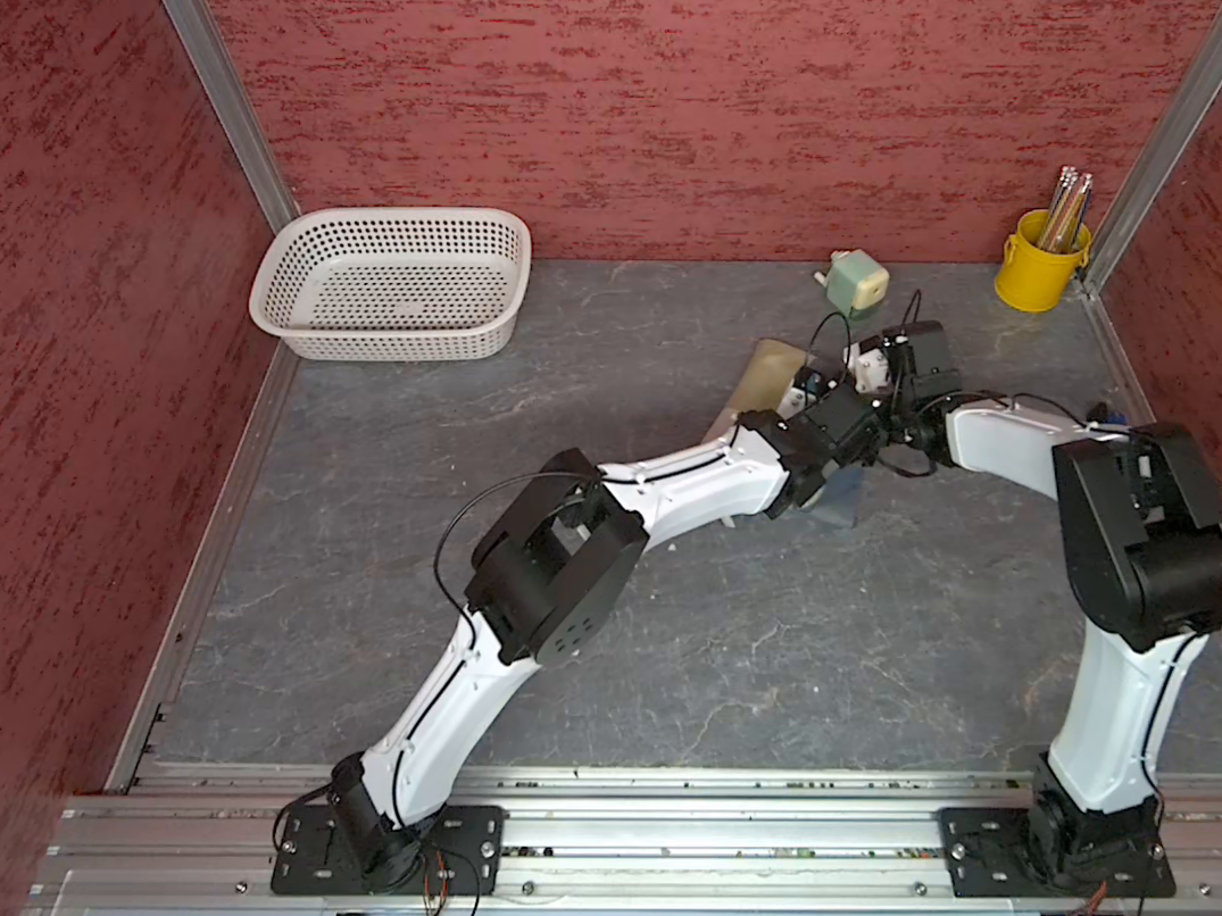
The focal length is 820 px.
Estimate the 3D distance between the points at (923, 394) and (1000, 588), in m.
0.276
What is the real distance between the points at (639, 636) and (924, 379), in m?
0.406
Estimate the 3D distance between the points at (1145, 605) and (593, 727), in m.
0.533
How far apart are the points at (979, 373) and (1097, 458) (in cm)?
58.4
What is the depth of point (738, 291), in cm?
121.3
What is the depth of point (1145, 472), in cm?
58.8
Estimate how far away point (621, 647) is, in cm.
87.7
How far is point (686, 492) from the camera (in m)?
0.616
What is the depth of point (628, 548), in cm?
54.3
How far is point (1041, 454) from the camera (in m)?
0.619
